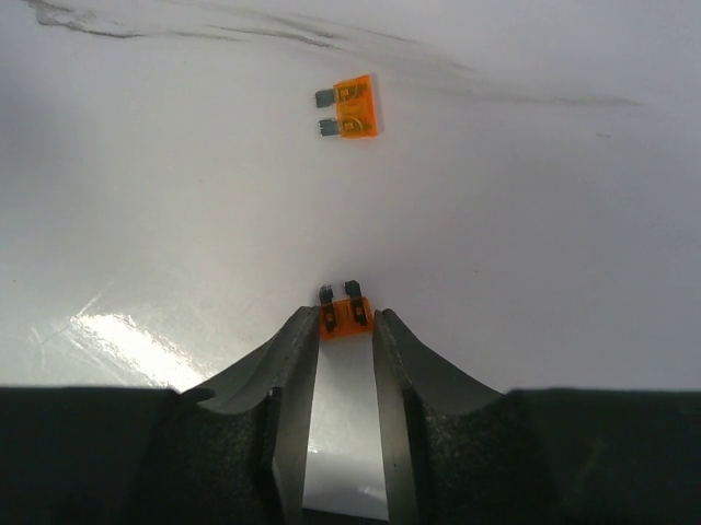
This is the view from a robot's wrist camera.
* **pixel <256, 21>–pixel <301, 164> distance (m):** 0.047
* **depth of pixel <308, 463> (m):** 0.161
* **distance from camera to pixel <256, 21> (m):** 0.136
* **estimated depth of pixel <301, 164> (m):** 0.143
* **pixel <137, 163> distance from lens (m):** 0.142
